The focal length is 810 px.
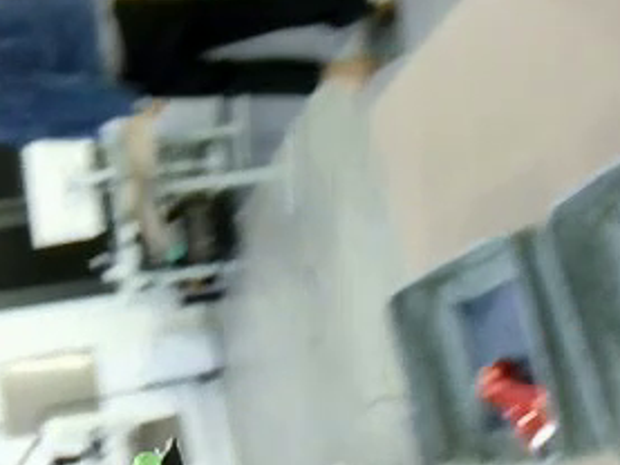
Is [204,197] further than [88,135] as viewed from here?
Yes

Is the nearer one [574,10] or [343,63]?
[574,10]

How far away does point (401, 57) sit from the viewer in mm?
3026

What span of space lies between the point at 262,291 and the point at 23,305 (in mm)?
2312

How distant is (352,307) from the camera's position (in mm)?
3724

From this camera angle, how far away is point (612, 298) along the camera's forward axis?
642 millimetres

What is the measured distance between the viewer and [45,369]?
616.8 cm

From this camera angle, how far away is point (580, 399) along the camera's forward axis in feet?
2.255

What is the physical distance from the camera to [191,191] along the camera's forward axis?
5459mm

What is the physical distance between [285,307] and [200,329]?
2144mm

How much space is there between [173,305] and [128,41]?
4125 mm

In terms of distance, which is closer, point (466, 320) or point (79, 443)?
point (79, 443)

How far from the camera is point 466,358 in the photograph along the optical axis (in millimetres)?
952

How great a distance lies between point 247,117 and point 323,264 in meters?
1.345

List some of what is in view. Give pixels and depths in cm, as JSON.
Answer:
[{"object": "red can", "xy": [513, 399], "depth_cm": 79.2}]

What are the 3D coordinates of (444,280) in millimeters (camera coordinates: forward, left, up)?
(938, -154, -55)

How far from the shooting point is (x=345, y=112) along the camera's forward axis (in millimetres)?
3539

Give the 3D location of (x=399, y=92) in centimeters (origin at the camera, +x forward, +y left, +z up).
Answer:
(105.7, -11.5, 18.2)
